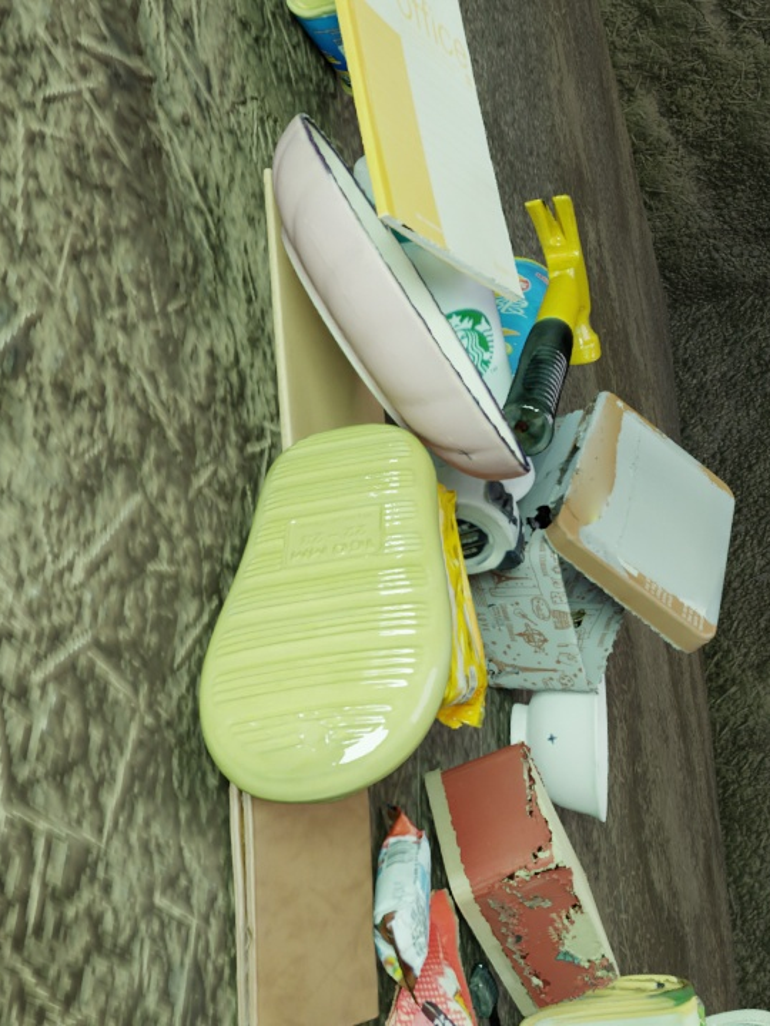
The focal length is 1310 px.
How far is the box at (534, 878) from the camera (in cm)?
74.8
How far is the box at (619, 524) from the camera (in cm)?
90.1
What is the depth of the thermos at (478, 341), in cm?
75.5
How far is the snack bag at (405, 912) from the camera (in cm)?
60.7
